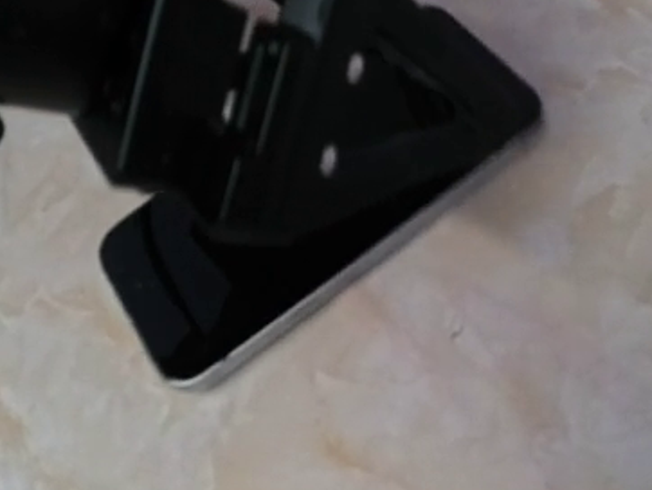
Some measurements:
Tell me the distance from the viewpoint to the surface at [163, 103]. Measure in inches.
It's roughly 7.7 inches from the lens.

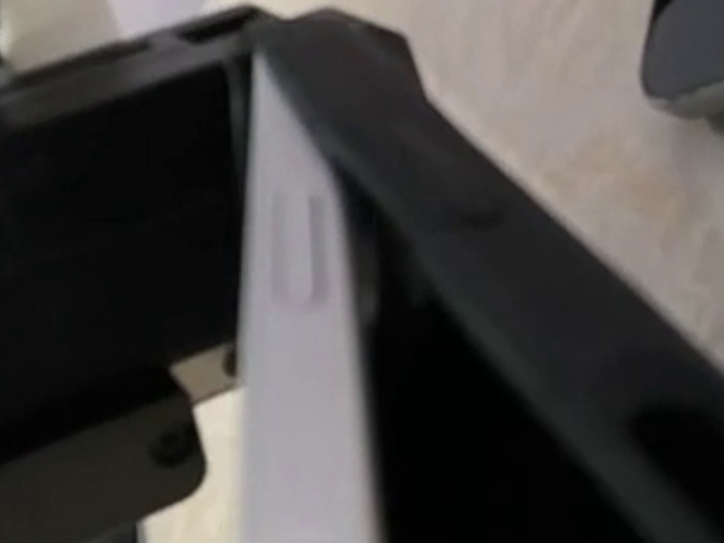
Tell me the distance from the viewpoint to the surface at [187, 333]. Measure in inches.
It's roughly 7.1 inches from the lens.

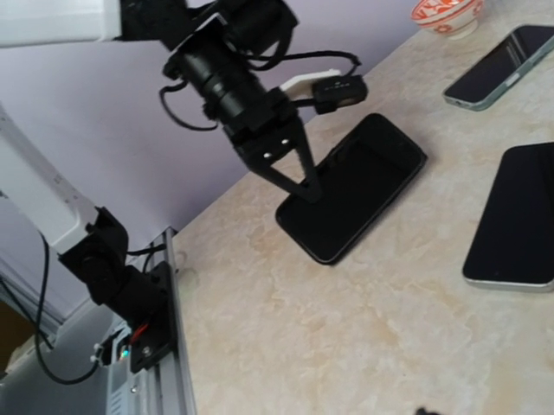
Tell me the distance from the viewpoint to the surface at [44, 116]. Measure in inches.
It's roughly 25.2 inches from the lens.

